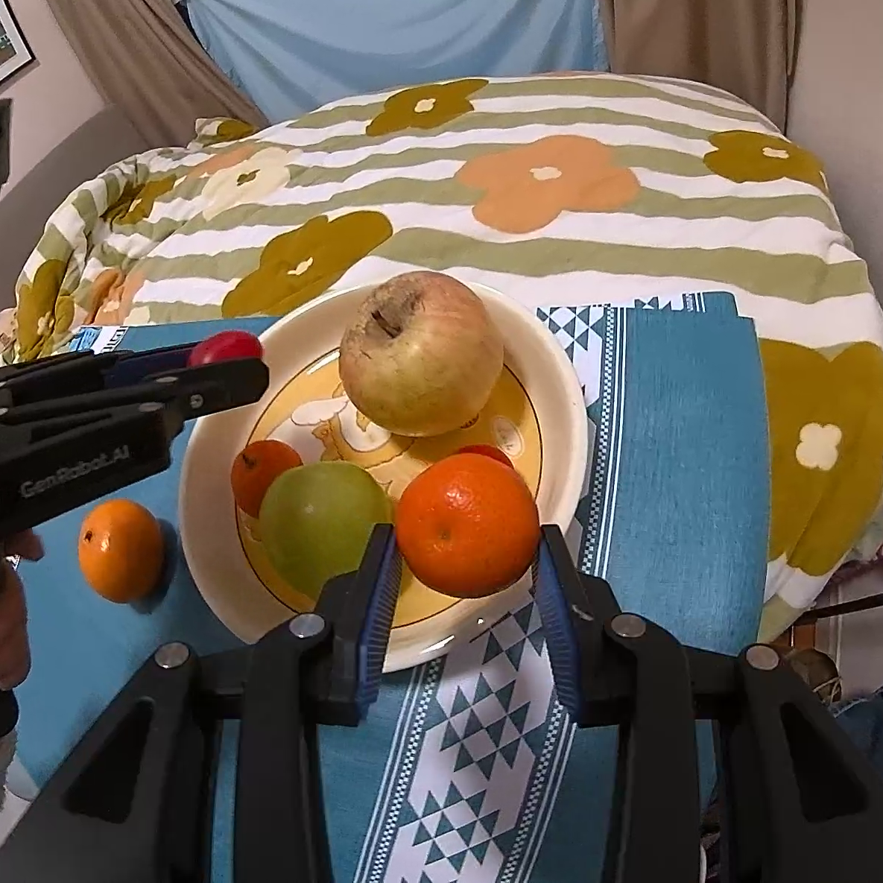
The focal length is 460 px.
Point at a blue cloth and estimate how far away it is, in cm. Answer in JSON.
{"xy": [679, 437], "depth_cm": 19.0}
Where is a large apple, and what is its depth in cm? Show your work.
Pixel: (422, 355)
Endpoints: (377, 425), (466, 286)
Size in the image = sqrt((466 - 377)**2 + (425 - 286)**2) = 165 px
Actual size ~ 6.7 cm
Depth = focal length * actual size / size in the image = 460 * 6.7 / 165 = 18.7 cm
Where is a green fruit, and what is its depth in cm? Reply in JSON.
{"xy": [323, 522], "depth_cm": 15.4}
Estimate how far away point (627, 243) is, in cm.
52.8
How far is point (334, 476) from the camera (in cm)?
16.3
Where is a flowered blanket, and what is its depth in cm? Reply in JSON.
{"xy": [537, 176], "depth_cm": 63.2}
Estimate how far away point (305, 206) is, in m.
0.756
